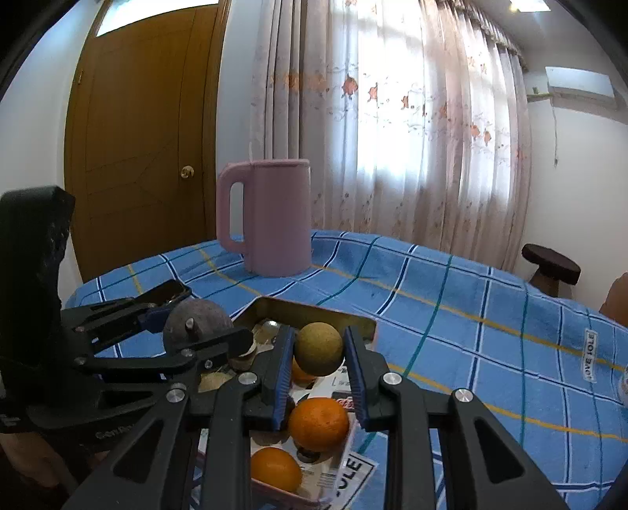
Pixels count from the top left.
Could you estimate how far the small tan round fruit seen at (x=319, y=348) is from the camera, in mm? ~108 mm.
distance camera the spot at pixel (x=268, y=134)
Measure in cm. ~86 cm.
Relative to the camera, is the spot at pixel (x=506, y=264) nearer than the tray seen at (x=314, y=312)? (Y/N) N.
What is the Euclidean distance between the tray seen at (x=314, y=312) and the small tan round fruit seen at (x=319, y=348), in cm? ~17 cm.
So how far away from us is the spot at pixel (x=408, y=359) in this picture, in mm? ~250 mm.
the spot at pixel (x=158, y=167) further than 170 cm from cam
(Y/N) N.
